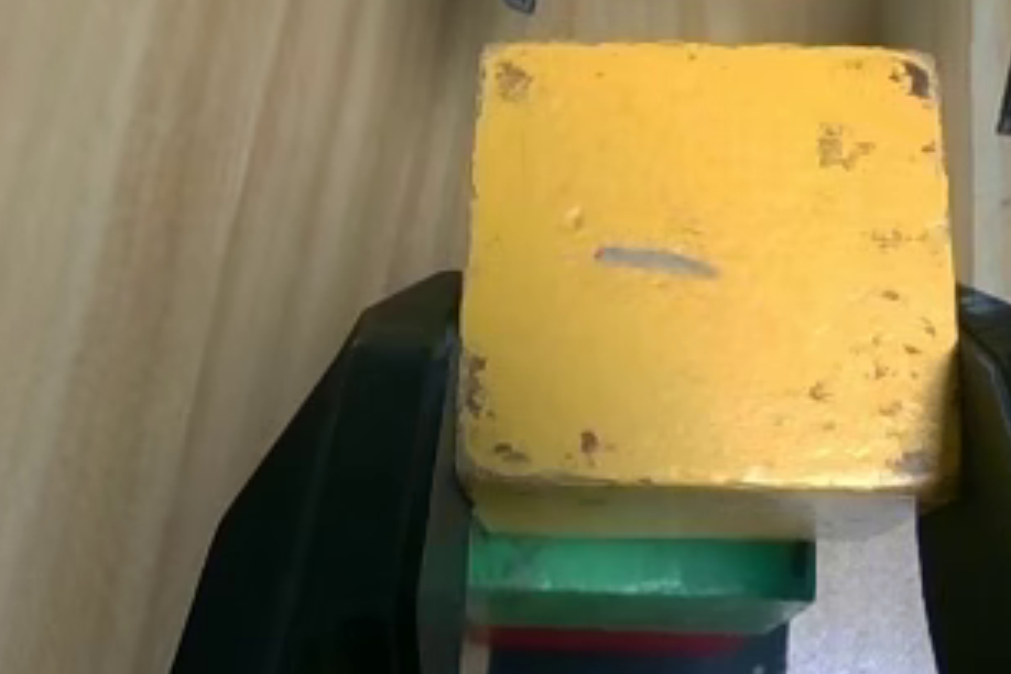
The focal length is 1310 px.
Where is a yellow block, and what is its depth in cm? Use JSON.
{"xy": [711, 279], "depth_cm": 10.9}
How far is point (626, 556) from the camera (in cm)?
13.0
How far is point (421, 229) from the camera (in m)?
0.24
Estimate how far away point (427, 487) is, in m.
0.09
